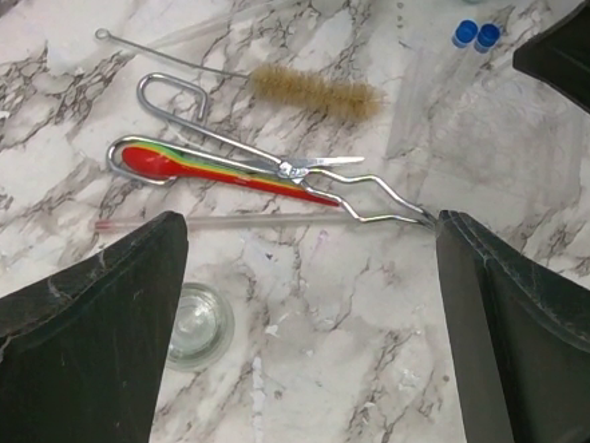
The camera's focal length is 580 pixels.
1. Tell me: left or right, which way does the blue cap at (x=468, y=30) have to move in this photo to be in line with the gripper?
left
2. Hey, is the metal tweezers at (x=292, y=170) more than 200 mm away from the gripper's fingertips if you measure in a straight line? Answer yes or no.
Yes.
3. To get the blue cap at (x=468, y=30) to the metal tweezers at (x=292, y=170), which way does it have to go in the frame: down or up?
down
